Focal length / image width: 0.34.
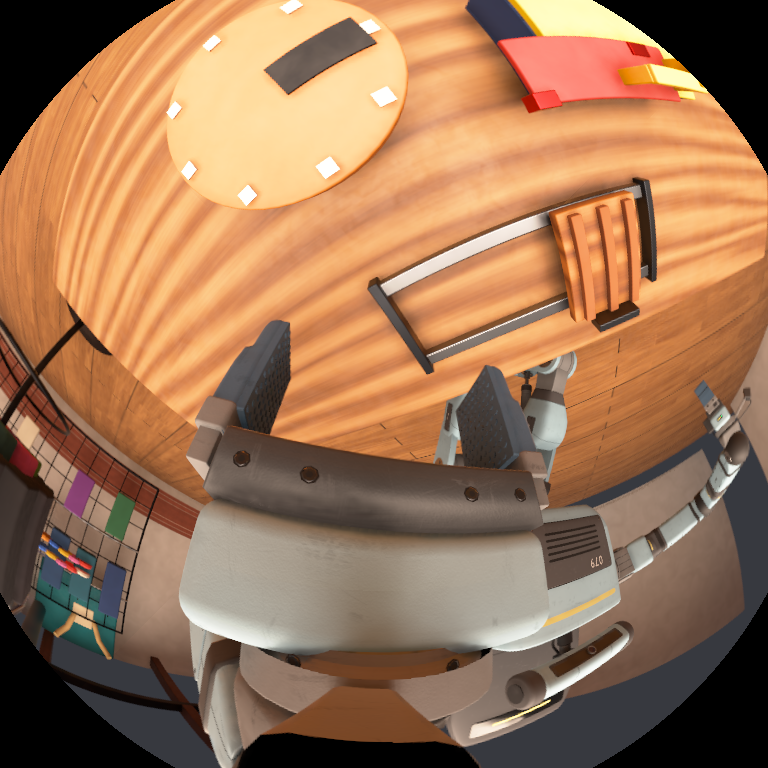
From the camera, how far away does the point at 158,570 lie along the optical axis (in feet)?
9.415

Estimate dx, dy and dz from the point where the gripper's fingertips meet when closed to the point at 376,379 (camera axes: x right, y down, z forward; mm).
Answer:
(-15, -3, 383)

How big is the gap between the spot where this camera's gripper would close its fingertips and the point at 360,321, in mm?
310

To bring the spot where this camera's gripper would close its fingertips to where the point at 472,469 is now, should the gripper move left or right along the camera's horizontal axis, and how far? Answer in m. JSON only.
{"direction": "right", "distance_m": 0.026}

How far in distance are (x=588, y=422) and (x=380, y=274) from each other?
2.387 metres

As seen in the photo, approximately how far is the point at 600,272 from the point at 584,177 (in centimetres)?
14.6

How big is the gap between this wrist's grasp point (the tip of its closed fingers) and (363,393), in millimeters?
416

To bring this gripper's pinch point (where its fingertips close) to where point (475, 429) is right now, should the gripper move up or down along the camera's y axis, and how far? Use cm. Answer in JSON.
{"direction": "down", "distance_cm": 2.8}

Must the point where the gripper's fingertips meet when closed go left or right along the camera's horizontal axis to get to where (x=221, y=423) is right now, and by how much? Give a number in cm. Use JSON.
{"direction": "left", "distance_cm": 4.8}

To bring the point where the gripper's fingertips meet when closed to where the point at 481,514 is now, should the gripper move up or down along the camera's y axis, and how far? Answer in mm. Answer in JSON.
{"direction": "down", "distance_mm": 41}

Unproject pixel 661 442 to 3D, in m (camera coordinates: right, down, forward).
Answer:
(3.991, 0.841, 2.198)

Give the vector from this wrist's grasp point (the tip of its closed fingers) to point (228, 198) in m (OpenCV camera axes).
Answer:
(-0.160, -0.185, 0.059)

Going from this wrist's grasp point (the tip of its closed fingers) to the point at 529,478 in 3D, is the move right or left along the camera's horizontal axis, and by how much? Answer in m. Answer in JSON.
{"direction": "right", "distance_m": 0.047}

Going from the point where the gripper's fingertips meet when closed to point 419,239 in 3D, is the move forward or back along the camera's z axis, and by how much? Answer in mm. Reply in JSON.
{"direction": "forward", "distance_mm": 191}

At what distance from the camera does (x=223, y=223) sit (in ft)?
0.969

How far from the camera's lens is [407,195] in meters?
0.279

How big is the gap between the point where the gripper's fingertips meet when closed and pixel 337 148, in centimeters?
20.9

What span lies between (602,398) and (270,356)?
2.357 m

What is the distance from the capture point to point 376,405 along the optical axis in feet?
1.869

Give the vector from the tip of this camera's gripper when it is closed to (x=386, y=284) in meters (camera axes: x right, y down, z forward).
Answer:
(0.004, -0.135, 0.225)
